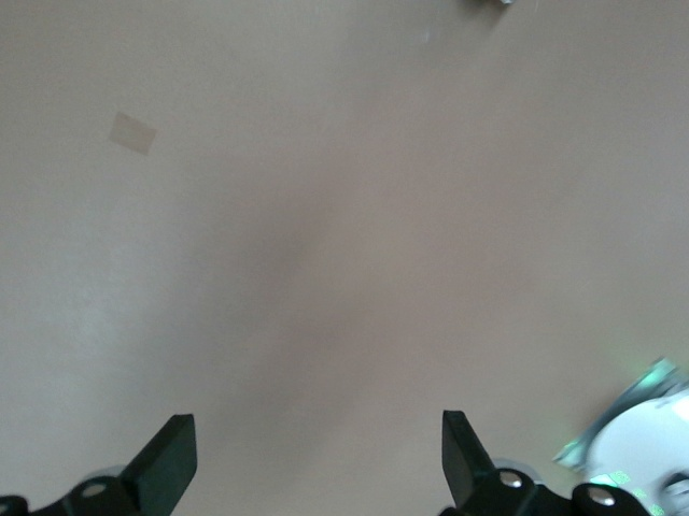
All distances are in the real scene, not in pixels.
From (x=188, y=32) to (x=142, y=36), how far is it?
0.03m

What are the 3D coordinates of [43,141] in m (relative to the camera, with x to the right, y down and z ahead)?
(-0.230, -0.092, 0.312)

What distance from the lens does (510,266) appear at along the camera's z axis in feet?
1.43

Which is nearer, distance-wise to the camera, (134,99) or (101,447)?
(134,99)

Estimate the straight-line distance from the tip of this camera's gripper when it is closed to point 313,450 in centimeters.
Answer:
35.9

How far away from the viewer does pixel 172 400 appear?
1.388 feet

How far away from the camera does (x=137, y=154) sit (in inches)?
12.90

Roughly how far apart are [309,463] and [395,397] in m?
0.13

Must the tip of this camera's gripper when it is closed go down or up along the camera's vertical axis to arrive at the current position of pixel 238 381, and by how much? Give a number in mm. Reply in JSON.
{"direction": "down", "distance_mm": 60}

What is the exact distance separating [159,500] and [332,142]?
0.29m

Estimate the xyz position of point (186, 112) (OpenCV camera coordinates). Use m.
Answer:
(-0.125, -0.117, 0.323)

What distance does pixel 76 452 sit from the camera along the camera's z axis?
42.6cm

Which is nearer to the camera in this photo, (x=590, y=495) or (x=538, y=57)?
(x=590, y=495)

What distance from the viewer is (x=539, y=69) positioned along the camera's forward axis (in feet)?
1.18

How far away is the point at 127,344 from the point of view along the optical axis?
1.280 ft

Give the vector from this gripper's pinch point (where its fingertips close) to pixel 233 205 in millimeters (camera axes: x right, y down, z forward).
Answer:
(-88, -111, 193)

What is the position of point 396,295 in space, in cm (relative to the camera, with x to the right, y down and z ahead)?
(4.9, 3.3, 42.3)

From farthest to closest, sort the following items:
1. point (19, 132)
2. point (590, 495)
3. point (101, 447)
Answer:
1. point (101, 447)
2. point (19, 132)
3. point (590, 495)

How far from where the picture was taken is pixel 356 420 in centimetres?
47.9

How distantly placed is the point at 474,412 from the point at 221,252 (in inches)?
14.10

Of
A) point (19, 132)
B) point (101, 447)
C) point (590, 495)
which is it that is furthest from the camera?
point (101, 447)

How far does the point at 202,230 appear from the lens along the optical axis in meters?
0.36

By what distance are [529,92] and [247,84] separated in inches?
9.56

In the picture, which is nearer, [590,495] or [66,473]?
[590,495]

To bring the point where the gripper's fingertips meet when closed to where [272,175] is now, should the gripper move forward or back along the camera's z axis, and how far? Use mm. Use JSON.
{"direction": "forward", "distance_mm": 190}

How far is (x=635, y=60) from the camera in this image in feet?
1.22

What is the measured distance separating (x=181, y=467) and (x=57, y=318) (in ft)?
1.01
